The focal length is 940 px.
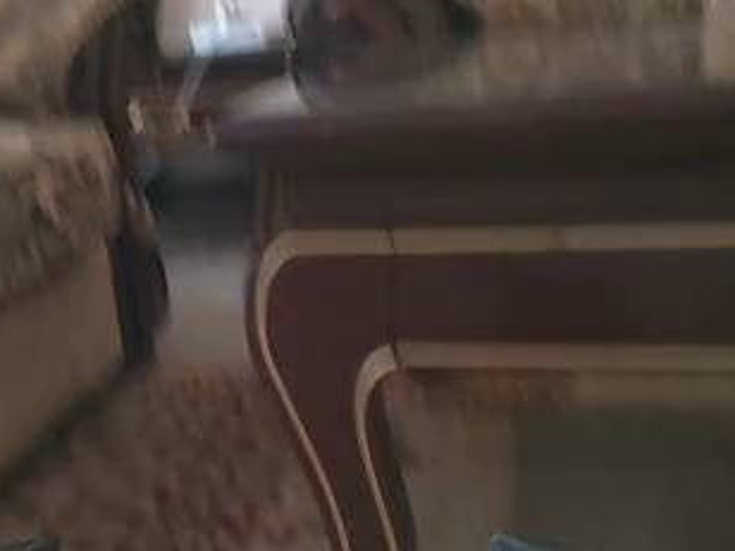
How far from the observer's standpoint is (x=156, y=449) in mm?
1306

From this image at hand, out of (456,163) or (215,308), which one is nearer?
(456,163)

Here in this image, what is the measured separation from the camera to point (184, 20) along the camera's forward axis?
9.242ft

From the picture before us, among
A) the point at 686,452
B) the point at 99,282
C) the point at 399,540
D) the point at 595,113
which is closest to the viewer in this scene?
the point at 595,113

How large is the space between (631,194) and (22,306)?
797 millimetres

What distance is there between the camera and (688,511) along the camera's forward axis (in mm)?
1113

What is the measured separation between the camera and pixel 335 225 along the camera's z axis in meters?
0.72

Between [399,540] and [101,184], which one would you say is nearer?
[399,540]

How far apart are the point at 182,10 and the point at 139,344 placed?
1564 millimetres

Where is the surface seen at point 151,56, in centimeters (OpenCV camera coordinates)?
(-36.5, -37.0, 157.3)

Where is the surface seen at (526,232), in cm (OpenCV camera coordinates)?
(11.2, -3.0, 70.6)

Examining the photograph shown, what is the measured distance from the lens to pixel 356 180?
2.317 feet

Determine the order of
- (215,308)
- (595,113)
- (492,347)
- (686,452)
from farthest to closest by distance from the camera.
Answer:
(215,308)
(686,452)
(492,347)
(595,113)

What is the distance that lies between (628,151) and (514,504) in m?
0.59

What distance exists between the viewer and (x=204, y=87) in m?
2.03

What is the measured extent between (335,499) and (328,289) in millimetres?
187

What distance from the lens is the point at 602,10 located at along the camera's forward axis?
7.639 feet

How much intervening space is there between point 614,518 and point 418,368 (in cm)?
46.9

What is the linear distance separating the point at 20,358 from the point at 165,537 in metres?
0.30

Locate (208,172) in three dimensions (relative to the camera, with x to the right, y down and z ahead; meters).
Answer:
(-0.489, -0.313, 2.867)

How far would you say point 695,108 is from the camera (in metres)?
0.64

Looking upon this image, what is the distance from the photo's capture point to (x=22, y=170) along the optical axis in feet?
3.50

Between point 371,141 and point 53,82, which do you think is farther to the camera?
point 53,82
